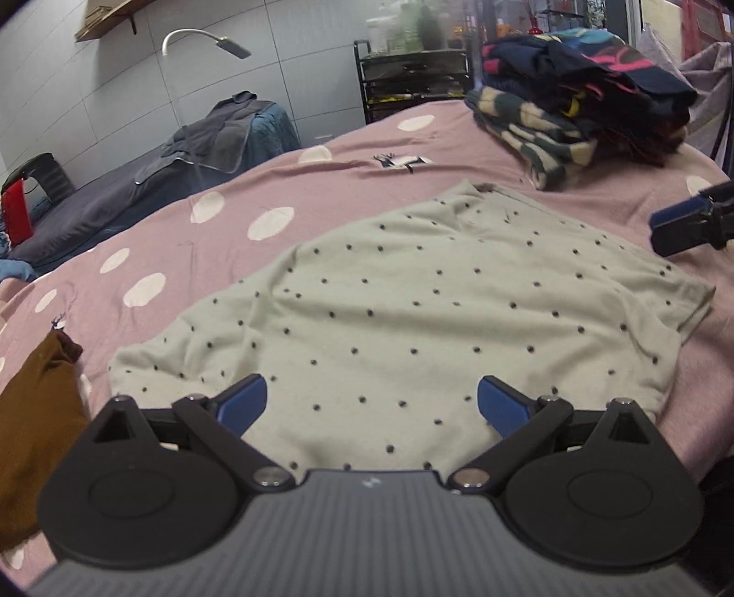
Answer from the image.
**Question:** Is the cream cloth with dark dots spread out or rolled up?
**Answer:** Spread out.

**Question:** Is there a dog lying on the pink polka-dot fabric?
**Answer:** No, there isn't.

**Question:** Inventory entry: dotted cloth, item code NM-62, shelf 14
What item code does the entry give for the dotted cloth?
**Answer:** The item code for the dotted cloth is NM-62.

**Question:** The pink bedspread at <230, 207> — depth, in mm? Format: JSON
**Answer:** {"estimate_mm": 469}

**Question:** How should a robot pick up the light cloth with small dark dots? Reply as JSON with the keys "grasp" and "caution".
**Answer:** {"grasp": "pinch a single edge or corner and lift slowly", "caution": "avoid catching the pink fabric underneath"}

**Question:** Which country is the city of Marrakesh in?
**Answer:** Marrakesh is in Morocco.

